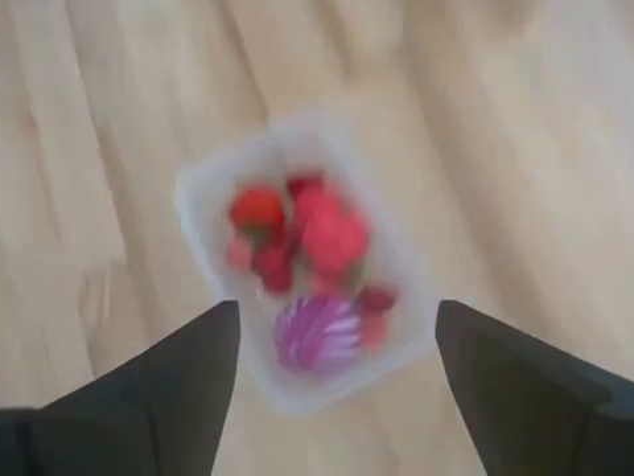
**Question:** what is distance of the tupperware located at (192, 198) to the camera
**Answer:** 0.286 meters

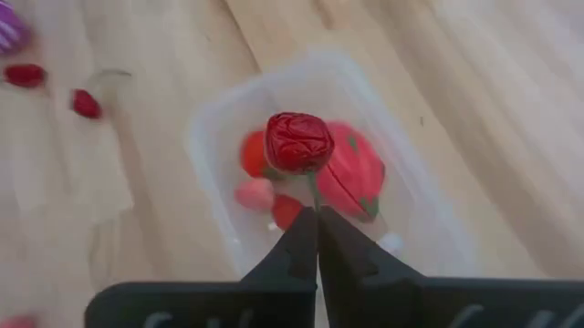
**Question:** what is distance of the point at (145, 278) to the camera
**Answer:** 0.218 meters

